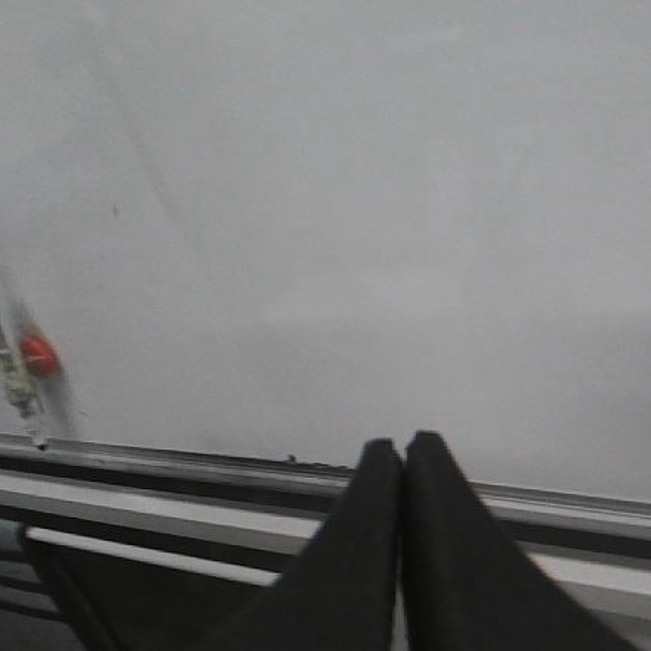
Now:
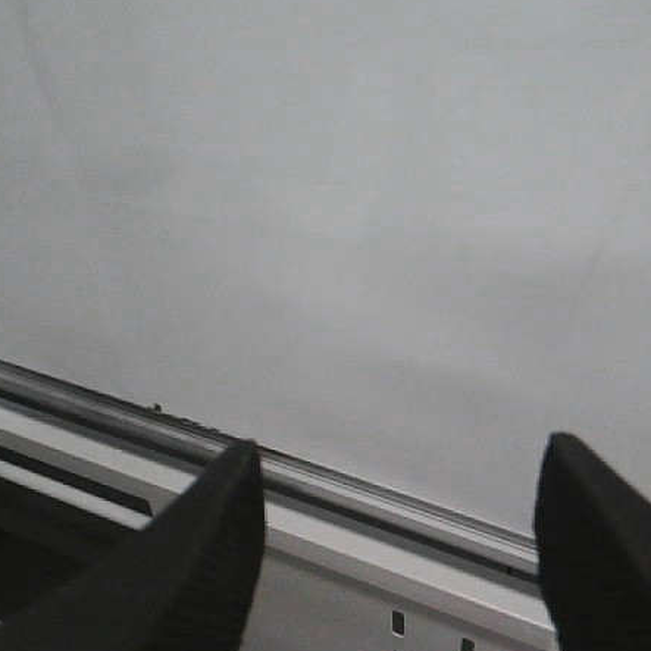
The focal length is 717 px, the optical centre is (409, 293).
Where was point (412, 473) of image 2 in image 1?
[523, 467]
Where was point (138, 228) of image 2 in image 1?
[248, 293]
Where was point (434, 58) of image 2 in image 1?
[442, 77]
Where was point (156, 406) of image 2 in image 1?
[291, 457]
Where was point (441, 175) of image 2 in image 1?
[473, 173]
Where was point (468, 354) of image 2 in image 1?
[540, 332]
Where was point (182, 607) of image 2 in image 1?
on the gripper
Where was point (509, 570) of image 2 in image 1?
[644, 554]
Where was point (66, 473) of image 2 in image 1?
[230, 549]
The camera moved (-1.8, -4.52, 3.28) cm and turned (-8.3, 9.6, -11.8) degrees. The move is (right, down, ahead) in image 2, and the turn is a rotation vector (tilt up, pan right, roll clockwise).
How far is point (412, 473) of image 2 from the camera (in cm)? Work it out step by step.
Match in image 1: (523, 467)
Lens distortion: small
Without the rotation = (523, 467) rotated by (8.3, -9.6, 11.8) degrees = (375, 366)
Shift in y = 366 − 473 = -107 px
Pixels from centre = 366 − 293 = 73 px
Depth = (focal length × move down − pixels from centre × move ahead) ÷ shift = (717 × (-4.52) − 73 × 3.28) ÷ (-107) = (-3240.84 − 239.44) ÷ (-107) = -3480.28 ÷ (-107) = 32.5 cm
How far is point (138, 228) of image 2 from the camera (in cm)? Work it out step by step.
Match in image 1: (248, 293)
Lens distortion: small
Without the rotation = (248, 293) rotated by (8.3, -9.6, 11.8) degrees = (128, 138)
Shift in y = 138 − 228 = -90 px
Pixels from centre = 138 − 293 = -155 px
Depth = (focal length × move down − pixels from centre × move ahead) ÷ shift = (717 × (-4.52) − (-155) × 3.28) ÷ (-90) = (-3240.84 − (-508.4)) ÷ (-90) = -2732.44 ÷ (-90) = 30.4 cm
